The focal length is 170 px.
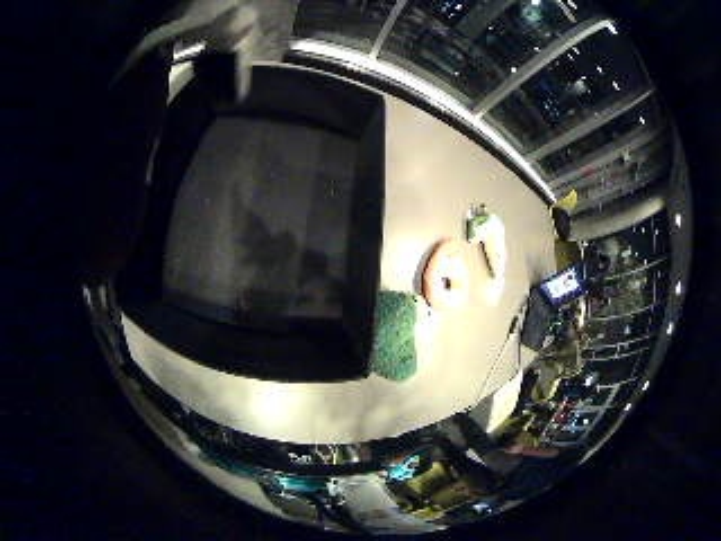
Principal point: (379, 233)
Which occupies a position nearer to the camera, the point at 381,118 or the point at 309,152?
the point at 381,118

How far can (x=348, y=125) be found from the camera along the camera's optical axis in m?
0.310

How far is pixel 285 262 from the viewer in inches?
9.64

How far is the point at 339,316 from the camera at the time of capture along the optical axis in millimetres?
256

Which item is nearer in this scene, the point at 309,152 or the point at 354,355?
the point at 354,355

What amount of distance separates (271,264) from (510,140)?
2.830 m

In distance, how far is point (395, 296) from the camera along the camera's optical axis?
0.233 meters

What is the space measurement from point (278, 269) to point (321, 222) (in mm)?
106

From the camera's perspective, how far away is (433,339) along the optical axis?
321 mm

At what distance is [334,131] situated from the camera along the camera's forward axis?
0.329m

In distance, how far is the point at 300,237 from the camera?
265 millimetres

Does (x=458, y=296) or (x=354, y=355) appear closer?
(x=354, y=355)

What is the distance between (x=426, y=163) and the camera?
0.444 metres

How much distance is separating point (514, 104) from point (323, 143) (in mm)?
2643

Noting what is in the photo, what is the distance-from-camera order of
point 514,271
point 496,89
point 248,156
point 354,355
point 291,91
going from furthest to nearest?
point 496,89, point 514,271, point 248,156, point 291,91, point 354,355

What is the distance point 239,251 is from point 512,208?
0.869 metres

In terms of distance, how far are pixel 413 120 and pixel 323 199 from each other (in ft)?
1.276

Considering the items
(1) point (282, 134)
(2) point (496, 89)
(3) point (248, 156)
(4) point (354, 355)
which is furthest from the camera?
(2) point (496, 89)

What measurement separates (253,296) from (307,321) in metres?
0.094

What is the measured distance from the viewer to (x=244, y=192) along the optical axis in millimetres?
240

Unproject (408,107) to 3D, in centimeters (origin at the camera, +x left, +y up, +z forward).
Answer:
(-8.6, 39.0, 48.5)

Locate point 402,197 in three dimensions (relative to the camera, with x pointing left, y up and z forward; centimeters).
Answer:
(-4.4, 6.5, 38.0)

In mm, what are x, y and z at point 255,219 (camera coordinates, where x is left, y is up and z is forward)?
(210, 10, 240)
